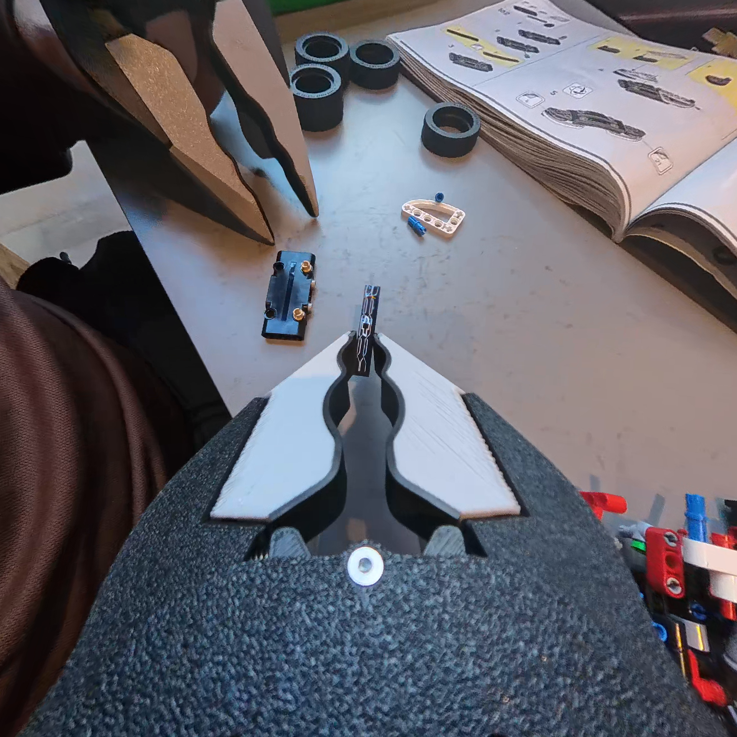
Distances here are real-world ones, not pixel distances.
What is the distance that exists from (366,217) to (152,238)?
0.138m

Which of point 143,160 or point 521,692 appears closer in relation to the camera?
point 521,692

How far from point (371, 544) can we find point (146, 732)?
0.336 feet

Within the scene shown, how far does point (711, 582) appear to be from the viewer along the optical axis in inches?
4.22

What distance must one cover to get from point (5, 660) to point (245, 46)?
291 millimetres

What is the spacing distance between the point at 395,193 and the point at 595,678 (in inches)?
9.62

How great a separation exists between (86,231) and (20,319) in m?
1.227

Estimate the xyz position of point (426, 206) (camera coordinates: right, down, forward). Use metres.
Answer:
(0.040, -0.112, 0.214)

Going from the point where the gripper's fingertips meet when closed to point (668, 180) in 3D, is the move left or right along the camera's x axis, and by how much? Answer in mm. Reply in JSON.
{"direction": "right", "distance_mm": 200}

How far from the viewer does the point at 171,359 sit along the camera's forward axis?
10.23 inches

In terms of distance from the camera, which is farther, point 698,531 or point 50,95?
point 50,95

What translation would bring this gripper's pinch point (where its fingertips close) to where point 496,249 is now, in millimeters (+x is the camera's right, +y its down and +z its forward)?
(86, -65, 53)

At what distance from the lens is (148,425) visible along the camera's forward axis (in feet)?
0.671

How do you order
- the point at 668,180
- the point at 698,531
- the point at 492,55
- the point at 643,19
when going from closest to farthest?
the point at 698,531
the point at 668,180
the point at 492,55
the point at 643,19

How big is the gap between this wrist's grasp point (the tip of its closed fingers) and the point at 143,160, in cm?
21.9

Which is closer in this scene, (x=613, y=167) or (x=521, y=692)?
(x=521, y=692)

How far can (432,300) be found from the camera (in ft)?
0.622

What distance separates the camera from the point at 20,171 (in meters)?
0.242

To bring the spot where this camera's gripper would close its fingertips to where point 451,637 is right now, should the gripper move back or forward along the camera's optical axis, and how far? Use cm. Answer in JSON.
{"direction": "back", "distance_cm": 10.9}

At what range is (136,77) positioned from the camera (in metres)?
0.141

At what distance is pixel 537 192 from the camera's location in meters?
0.226

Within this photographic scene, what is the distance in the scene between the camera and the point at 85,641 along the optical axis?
0.152ft

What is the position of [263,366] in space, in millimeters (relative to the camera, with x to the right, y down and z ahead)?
(-58, -1, 170)

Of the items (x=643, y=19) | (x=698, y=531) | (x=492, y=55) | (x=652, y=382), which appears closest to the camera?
(x=698, y=531)

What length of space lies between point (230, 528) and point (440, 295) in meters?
0.167

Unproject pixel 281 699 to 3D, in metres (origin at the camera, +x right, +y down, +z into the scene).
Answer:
(-0.011, 0.041, 0.039)

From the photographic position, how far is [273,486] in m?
0.069
